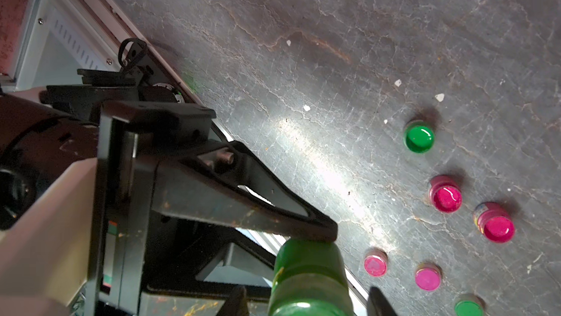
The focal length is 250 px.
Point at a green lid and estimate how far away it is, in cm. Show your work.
Position in the image: (417, 132)
Edge pixels: (419, 121), (419, 152)
Size in pixels = 152 - 121 = 31 px
Physical size ≈ 3.2 cm
Distance from the camera = focal length · physical size / size in pixels = 250 · 3.2 / 31 = 25.8 cm
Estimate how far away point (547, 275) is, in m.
0.299
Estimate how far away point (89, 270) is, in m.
0.111
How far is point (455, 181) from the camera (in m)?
0.305
